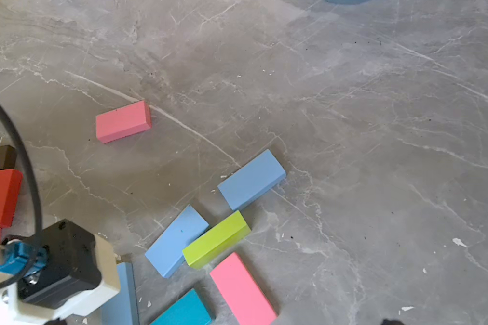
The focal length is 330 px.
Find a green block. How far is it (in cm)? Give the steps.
Position in the image: (220, 238)
Edges: (186, 262), (244, 220)
Size in the image = √((244 - 186)² + (262 - 220)²) = 72 px
Actual size ≈ 6.0 cm
Depth = focal length · actual size / size in the image = 330 · 6.0 / 72 = 27.5 cm
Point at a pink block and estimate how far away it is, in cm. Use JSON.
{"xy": [252, 310], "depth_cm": 26.9}
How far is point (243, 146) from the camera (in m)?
0.34
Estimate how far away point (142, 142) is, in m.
0.37
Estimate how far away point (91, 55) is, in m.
0.44
